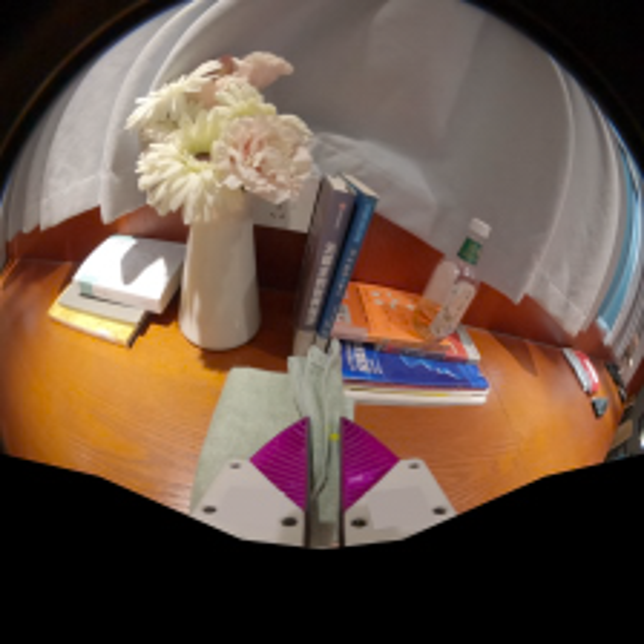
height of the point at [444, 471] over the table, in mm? 0 millimeters.
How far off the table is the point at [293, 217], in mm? 161 millimeters.
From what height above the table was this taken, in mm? 274 millimeters.
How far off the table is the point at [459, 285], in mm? 158 millimeters.
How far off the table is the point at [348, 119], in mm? 335 millimeters.
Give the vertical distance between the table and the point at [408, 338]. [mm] 51 millimeters.
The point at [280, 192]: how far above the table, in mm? 233 millimeters.
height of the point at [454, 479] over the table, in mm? 0 millimeters.
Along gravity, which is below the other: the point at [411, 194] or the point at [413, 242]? The point at [413, 242].
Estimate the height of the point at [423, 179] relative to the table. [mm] 272 millimeters.
